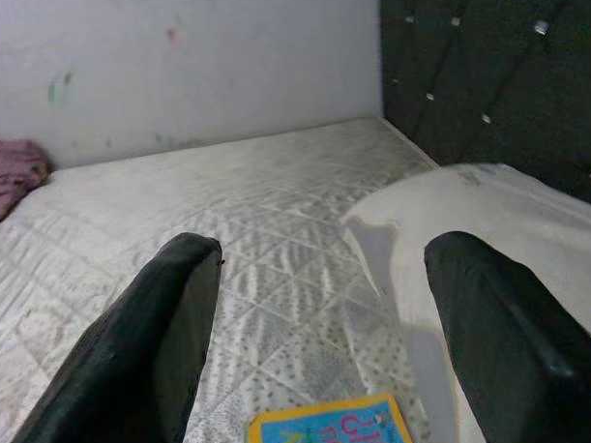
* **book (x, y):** (x=334, y=434)
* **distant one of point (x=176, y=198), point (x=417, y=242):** point (x=176, y=198)
